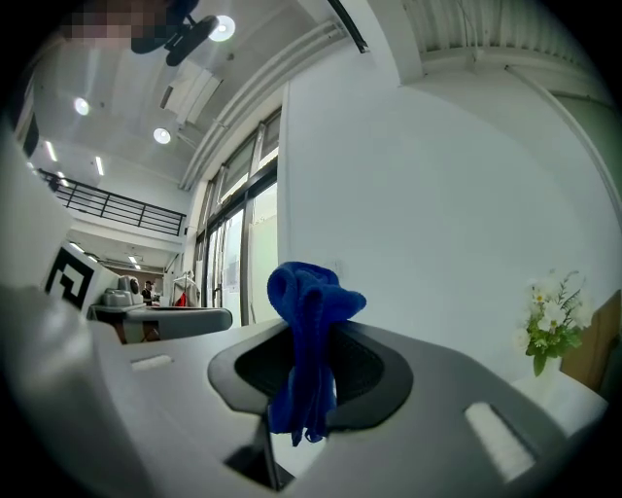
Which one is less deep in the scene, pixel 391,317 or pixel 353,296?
pixel 353,296
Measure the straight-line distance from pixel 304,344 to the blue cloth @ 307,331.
1.1 cm
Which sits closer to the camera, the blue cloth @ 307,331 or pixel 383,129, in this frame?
the blue cloth @ 307,331
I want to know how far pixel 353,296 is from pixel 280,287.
5.2 cm
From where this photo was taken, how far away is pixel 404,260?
52.9 cm
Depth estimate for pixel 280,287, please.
10.2 cm
